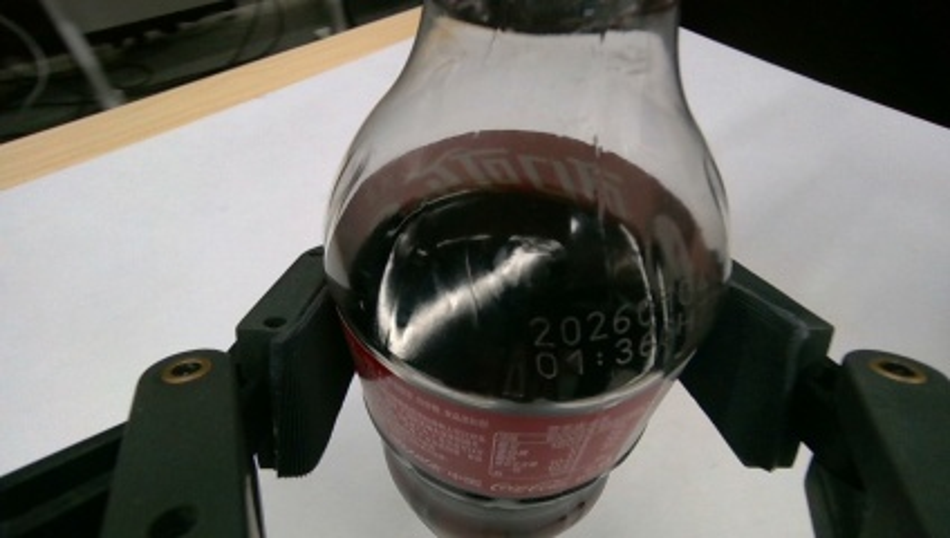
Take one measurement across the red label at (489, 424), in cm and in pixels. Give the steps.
Physical size ≈ 4.7 cm
Edge pixels: (368, 404), (628, 447)
Apparent size = √((628 − 368)² + (447 − 404)²) = 264 px
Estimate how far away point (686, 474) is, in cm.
21.5
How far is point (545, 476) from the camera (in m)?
0.08
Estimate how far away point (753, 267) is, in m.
0.29
